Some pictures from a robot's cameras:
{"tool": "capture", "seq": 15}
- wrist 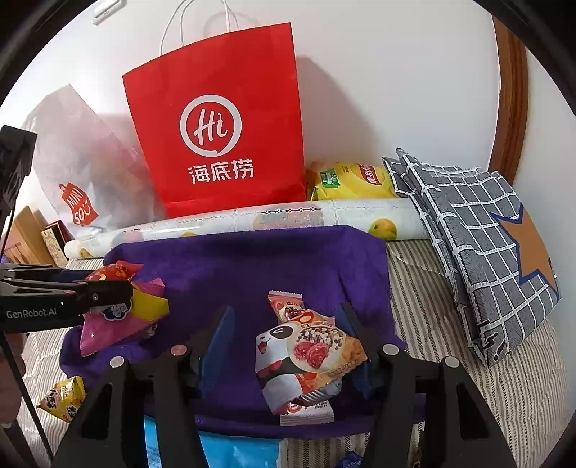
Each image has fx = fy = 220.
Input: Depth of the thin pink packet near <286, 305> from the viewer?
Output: around 7.6 inches
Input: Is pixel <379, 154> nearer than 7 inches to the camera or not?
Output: nope
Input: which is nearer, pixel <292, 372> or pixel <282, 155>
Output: pixel <292, 372>
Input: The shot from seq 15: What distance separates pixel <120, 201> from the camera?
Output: around 11.1 inches
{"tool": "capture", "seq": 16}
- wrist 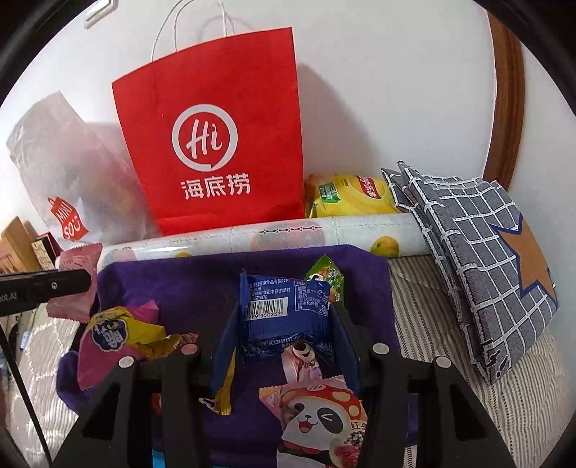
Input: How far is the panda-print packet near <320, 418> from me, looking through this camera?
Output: around 3.3 inches
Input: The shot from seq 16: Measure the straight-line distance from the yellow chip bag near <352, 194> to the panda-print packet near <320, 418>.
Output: around 11.4 inches
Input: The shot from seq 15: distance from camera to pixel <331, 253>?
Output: around 9.7 inches
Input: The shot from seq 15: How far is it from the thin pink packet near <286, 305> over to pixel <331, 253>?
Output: around 3.4 inches
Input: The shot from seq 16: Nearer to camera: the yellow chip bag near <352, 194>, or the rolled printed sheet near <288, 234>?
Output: the rolled printed sheet
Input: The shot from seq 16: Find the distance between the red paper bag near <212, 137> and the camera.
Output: around 8.6 inches
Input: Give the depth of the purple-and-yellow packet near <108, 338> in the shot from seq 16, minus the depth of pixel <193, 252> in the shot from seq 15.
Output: -5.1 inches
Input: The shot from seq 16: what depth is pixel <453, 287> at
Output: around 7.4 inches
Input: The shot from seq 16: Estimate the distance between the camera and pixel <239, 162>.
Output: around 9.5 inches
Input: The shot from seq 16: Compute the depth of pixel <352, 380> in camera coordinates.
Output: around 2.7 inches
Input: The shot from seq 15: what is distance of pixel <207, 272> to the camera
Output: around 10.1 inches
